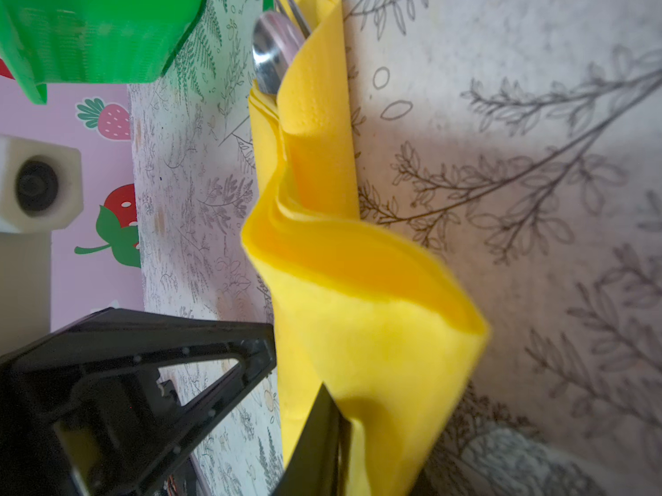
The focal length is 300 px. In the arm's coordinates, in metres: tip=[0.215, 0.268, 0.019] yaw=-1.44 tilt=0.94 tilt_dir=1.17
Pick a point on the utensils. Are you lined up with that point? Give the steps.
Utensils: at (271, 50)
Where the gripper would land if it went straight down: (371, 382)
Error right in the image ≈ -0.019 m
Error up in the image ≈ 0.100 m
Image right, in the arm's axes = (cos(yaw), sin(yaw)) = (cos(-1.44), sin(-1.44)) = (0.130, -0.991)
Image up, in the arm's axes = (-sin(yaw), cos(yaw)) = (0.991, 0.130)
Move = error right × image right + error up × image up = -0.019 × (0.130, -0.991) + 0.100 × (0.991, 0.130) = (0.097, 0.032) m
New position = tip + move = (0.215, 0.268) + (0.097, 0.032) = (0.312, 0.300) m
Length of the move = √(0.097² + 0.032²) = 0.102 m
Lined up (within 0.02 m)? 0.102 ≥ 0.02, so no
